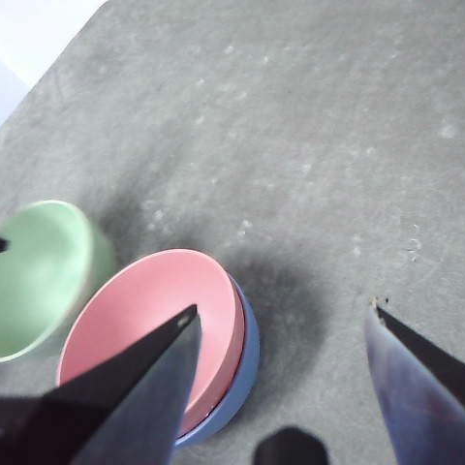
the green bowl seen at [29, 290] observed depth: 45.2 cm
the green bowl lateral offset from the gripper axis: left by 26.2 cm
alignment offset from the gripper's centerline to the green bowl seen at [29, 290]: left by 26.2 cm, down by 14.8 cm
